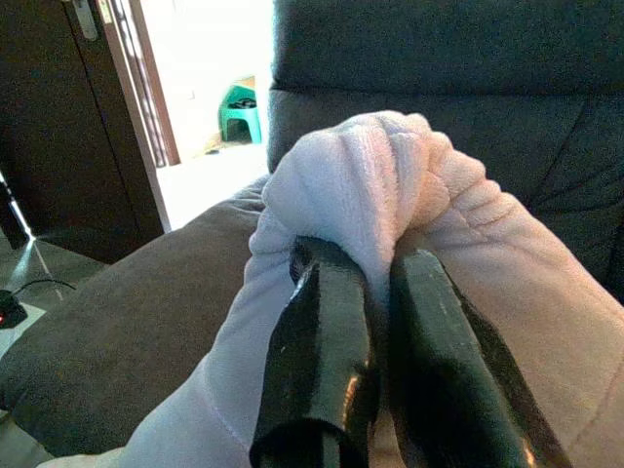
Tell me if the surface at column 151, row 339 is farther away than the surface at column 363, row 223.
yes
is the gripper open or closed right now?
It's mostly closed, with fabric pinched between the fingers.
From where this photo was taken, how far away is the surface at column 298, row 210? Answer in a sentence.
The z-distance from the camera to the surface at column 298, row 210 is 9.5 cm.
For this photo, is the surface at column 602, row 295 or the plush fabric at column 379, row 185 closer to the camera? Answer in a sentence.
The surface at column 602, row 295 and the plush fabric at column 379, row 185 differ in depth, and the closer of them is the plush fabric at column 379, row 185.
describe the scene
Two black gripper fingers are pinching a pale, soft piece of fabric on a dark grey sofa. To the left is a dark brown door, and a bright doorway behind shows a green plastic stool outside the room.
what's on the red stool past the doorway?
The stool is green, with something dark on it.
